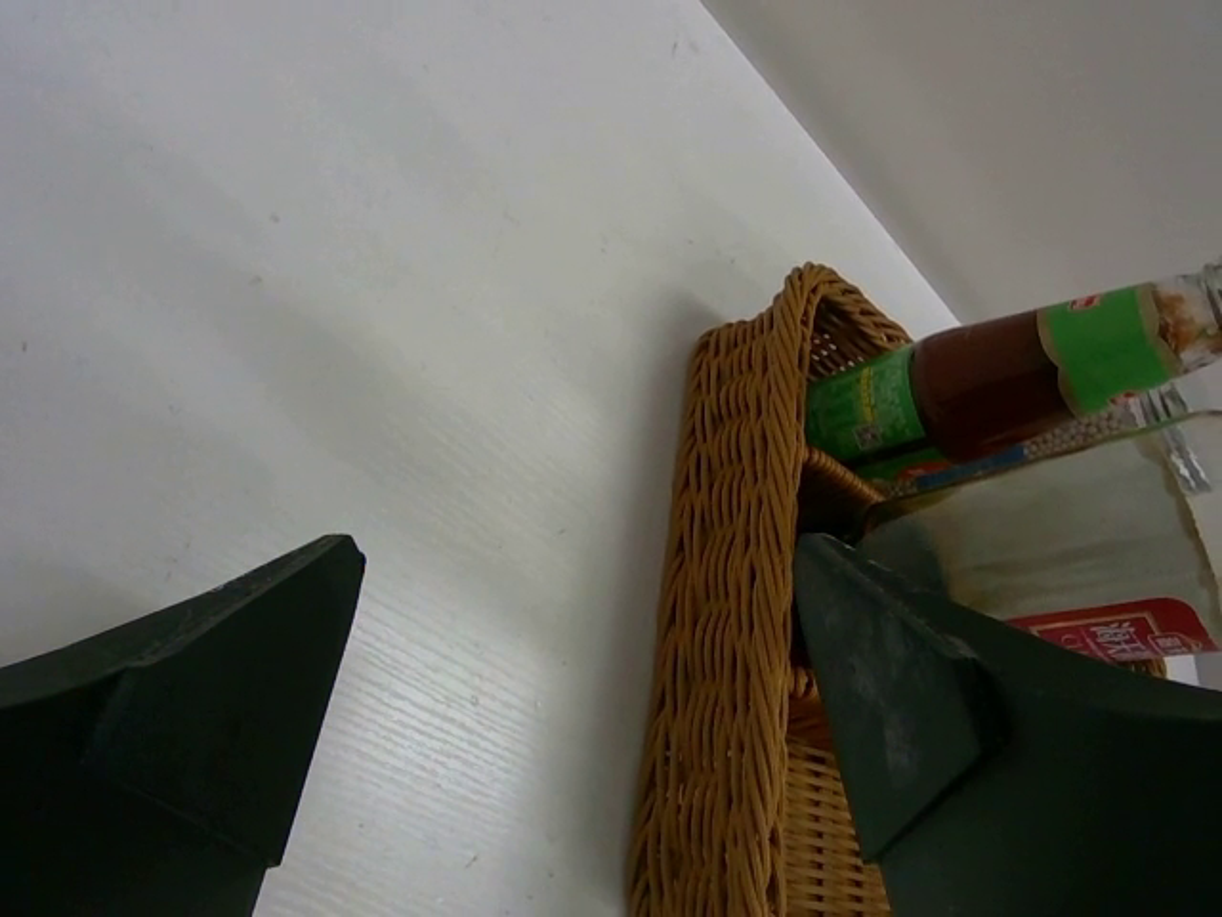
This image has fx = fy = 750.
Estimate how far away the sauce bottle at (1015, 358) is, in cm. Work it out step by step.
Actual size ≈ 4.3 cm
Edge pixels: (1005, 317), (1034, 434)
Size in the image = √((1034 − 1005)² + (434 − 317)²) = 121 px
Depth = focal length × actual size / size in the image = 750 × 4.3 / 121 = 26.7 cm
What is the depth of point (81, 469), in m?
0.181
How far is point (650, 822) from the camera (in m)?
0.246
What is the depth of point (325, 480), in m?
0.220
